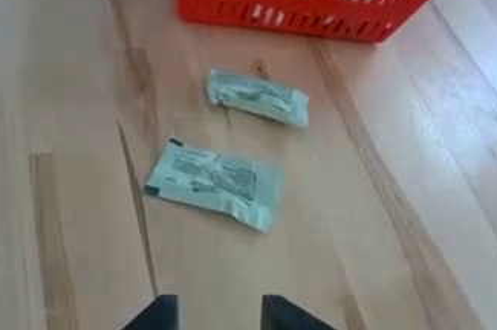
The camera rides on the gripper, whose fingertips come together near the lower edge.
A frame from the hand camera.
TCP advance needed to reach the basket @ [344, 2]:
19.6 cm
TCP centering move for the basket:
right by 7.5 cm and up by 8.0 cm
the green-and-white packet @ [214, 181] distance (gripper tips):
13.0 cm
